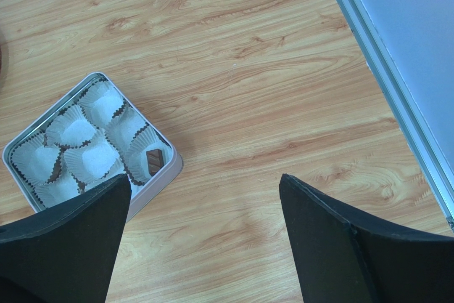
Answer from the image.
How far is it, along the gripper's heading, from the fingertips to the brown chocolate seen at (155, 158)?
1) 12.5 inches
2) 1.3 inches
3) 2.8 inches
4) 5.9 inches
4) 5.9 inches
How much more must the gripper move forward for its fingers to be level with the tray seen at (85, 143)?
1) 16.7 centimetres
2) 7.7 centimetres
1) 16.7 centimetres
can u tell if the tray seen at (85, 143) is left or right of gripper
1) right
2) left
2) left
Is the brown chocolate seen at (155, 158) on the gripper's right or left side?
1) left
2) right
1) left
